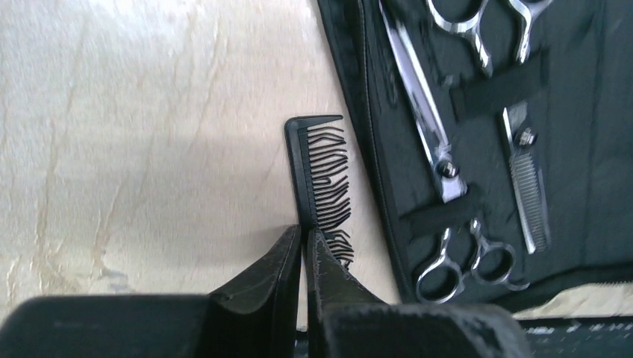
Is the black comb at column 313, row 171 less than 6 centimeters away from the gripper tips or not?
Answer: yes
